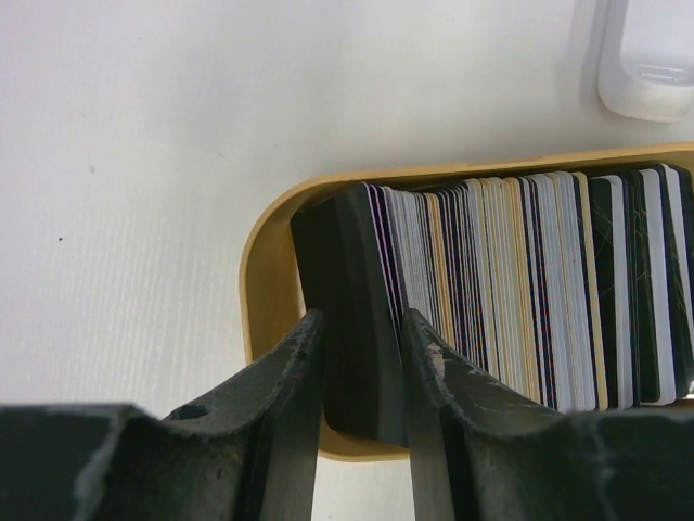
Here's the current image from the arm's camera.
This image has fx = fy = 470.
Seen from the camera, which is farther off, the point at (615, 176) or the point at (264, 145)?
point at (264, 145)

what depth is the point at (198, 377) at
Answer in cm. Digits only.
21.6

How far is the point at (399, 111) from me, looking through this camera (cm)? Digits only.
20.0

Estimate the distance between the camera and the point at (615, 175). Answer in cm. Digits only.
15.8

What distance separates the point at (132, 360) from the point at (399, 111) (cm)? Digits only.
16.5

